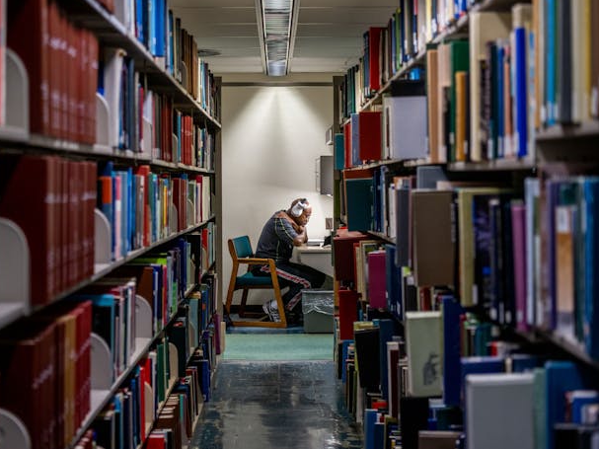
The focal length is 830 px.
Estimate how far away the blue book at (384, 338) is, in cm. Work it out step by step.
Endpoints: (382, 319), (386, 398)
Real size ~ 37.6 cm
Size in the image = sqrt((386 - 382)**2 + (398 - 319)**2) = 79 px
Distance from the camera = focal length * real size / size in the image = 830 * 37.6 / 79 = 395.0 cm
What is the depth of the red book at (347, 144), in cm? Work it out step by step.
Endpoints: (347, 122), (349, 168)
Real size ~ 32.0 cm
Size in the image = sqrt((349 - 347)**2 + (168 - 122)**2) = 46 px
Distance from the camera = focal length * real size / size in the image = 830 * 32.0 / 46 = 577.4 cm
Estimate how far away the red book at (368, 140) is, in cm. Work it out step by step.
Endpoints: (370, 111), (370, 162)
Real size ~ 25.9 cm
Size in the image = 162 - 111 = 51 px
Distance from the camera = focal length * real size / size in the image = 830 * 25.9 / 51 = 421.5 cm
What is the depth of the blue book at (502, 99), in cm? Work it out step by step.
Endpoints: (502, 44), (502, 157)
Real size ~ 28.4 cm
Size in the image = 157 - 44 = 113 px
Distance from the camera = focal length * real size / size in the image = 830 * 28.4 / 113 = 208.6 cm
